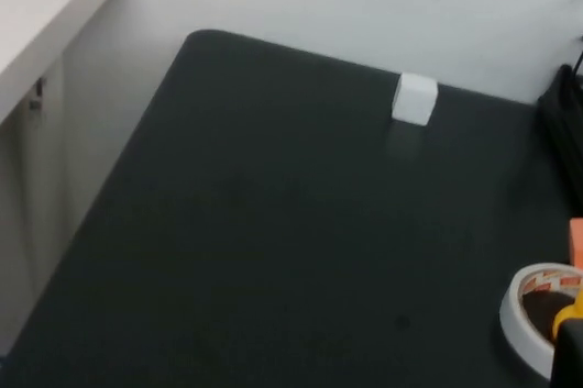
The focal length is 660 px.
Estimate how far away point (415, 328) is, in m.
0.412
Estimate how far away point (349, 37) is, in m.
0.694
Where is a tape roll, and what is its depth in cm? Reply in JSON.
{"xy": [534, 348], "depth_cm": 41.0}
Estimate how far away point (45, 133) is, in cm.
70.6
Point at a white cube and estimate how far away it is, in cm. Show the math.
Location: (416, 91)
Opposite edges: (409, 122), (420, 76)
Span in pixels = √((420 - 409)² + (122 - 76)²) = 47 px
Real span ≈ 4.4 cm
Distance from the camera = focal length × real span / span in pixels = 660 × 4.4 / 47 = 61.8 cm
